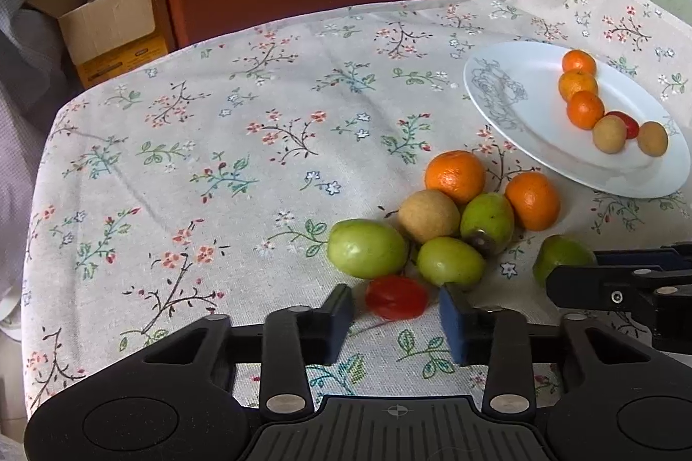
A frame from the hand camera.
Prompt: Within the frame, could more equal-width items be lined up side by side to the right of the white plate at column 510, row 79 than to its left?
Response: No

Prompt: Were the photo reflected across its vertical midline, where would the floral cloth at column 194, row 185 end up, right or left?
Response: Right

